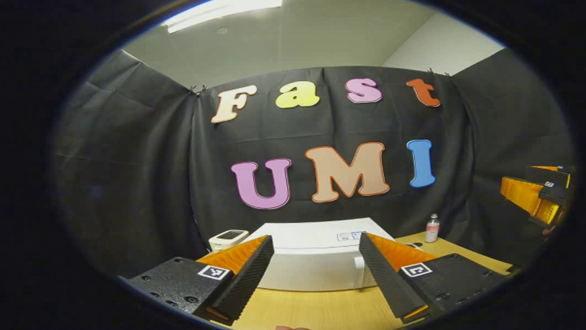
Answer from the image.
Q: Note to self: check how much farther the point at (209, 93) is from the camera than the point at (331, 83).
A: It's 11.2cm farther away.
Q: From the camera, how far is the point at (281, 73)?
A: 77.4cm or so.
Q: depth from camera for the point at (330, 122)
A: The camera is 72.0cm from the point at (330, 122).
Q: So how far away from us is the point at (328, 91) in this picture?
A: It's roughly 73.0cm from the lens.
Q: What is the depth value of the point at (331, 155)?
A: Its depth is about 69.5cm.
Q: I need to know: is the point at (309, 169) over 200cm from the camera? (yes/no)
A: no
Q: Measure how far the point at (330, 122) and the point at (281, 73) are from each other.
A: 39.3cm or so.
